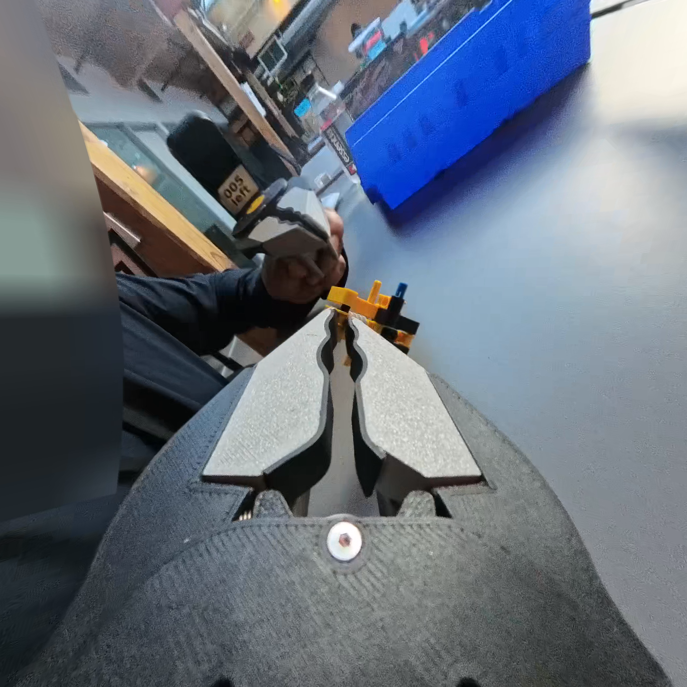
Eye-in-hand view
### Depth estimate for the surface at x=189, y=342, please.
0.435 meters.

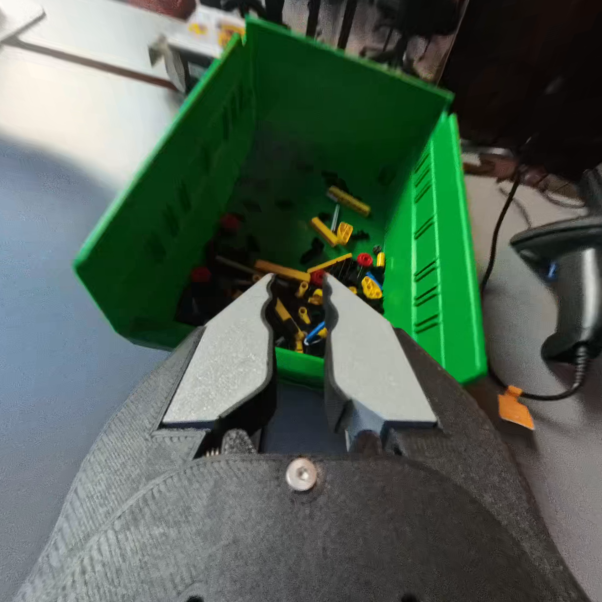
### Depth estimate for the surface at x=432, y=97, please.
0.246 meters.

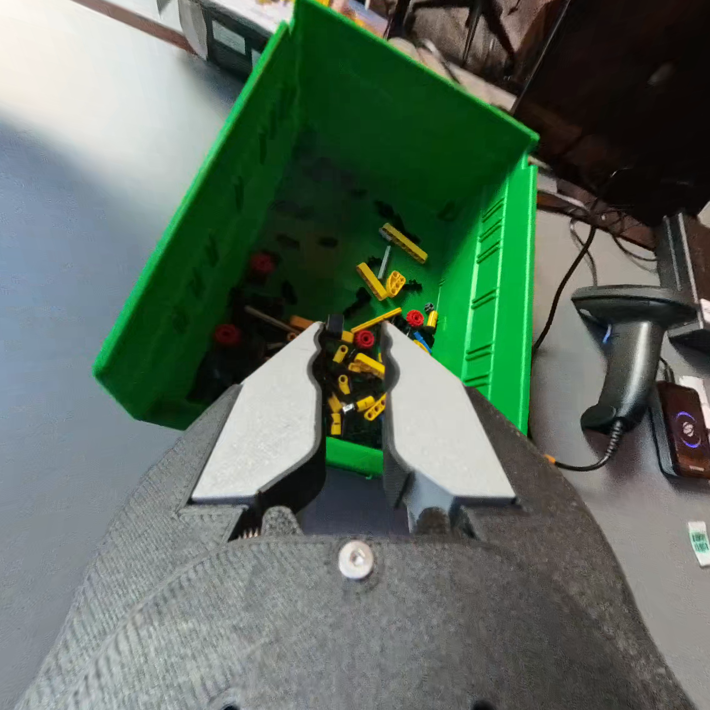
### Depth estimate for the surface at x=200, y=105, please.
0.279 meters.

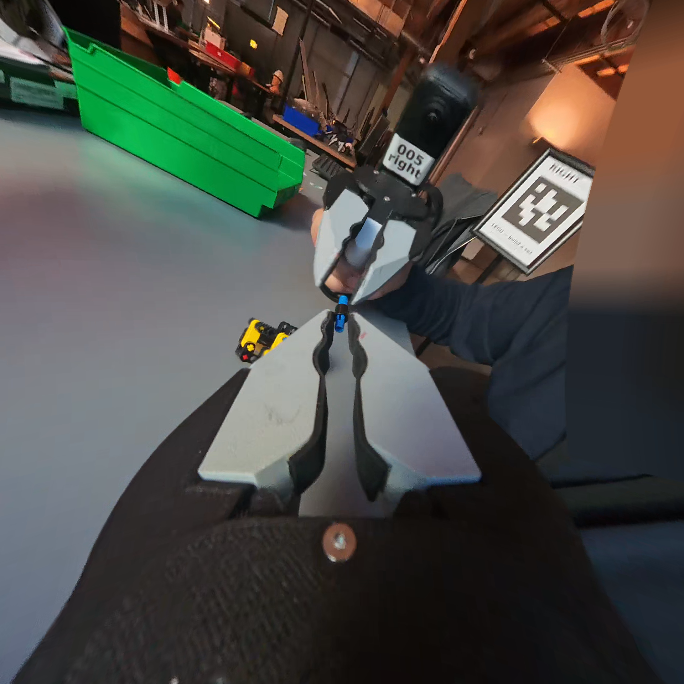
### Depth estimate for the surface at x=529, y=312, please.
0.380 meters.

